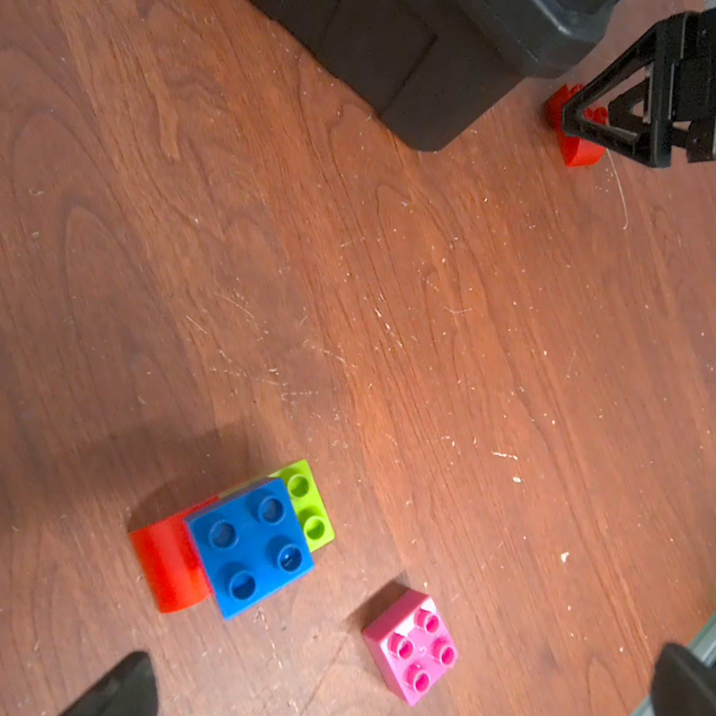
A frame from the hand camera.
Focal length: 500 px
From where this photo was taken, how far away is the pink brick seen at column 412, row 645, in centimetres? 22.4 cm
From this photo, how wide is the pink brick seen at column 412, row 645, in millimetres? 38 mm
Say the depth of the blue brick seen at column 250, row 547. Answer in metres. 0.162 m
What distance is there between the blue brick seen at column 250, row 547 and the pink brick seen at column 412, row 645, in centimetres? 10.2 cm
